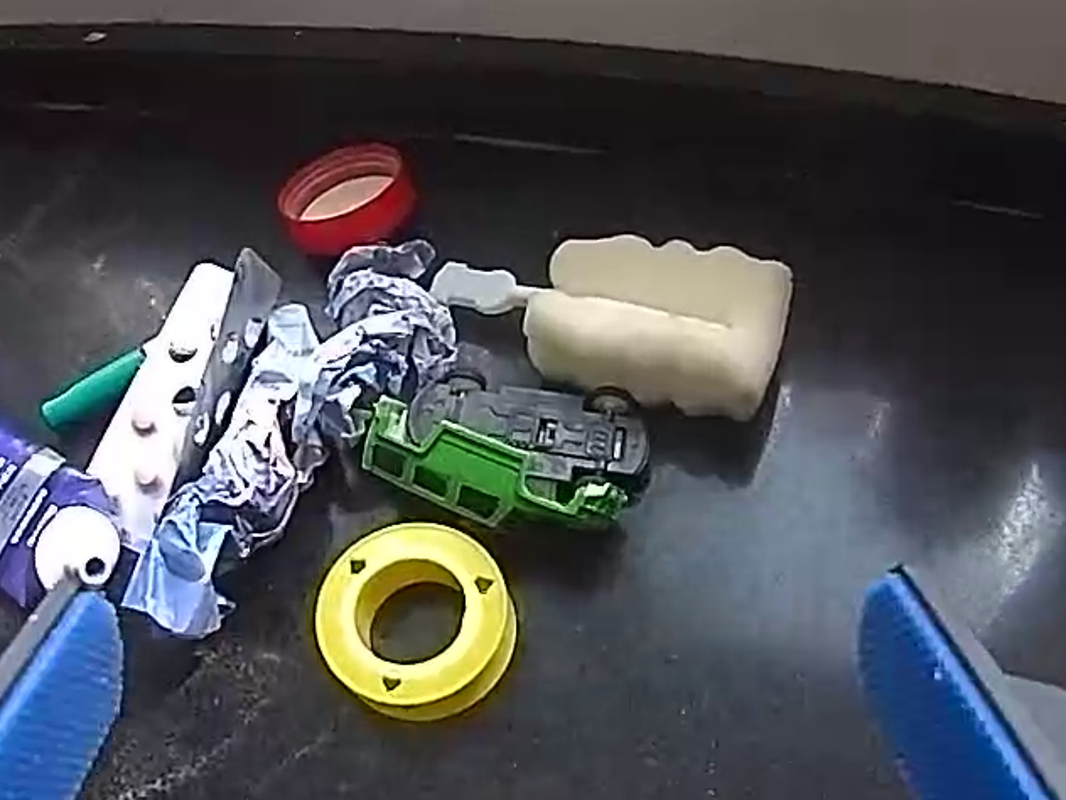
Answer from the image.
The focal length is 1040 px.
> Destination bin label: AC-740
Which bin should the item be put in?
It should go in bin AC-740.
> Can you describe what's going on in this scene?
A gripper with two blue fingers is reaching over a dark, shiny surface scattered with small items. They include an upside-down toy vehicle, a crumpled wrapper, a red cap, a yellow ring and a cream-coloured block with a pale handle-like piece. More bits and pieces are bunched together on the left.
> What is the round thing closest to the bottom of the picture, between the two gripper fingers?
A yellow plastic spool or ring
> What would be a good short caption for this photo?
Gripper facing a jumble of small objects
